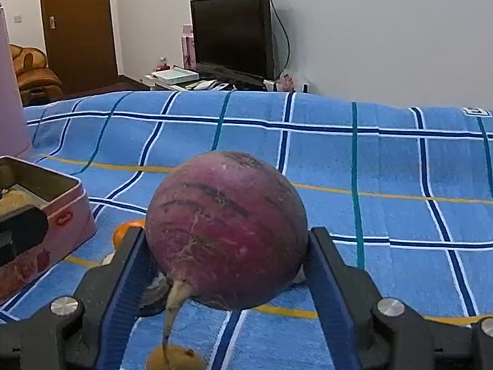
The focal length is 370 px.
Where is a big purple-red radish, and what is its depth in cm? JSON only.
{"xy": [225, 224], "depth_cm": 9.5}
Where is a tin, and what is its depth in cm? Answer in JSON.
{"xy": [54, 207], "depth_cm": 25.7}
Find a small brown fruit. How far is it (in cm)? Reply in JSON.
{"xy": [173, 367], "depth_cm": 15.3}
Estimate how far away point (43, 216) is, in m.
0.144
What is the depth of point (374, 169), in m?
0.355
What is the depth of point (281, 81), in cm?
180.3
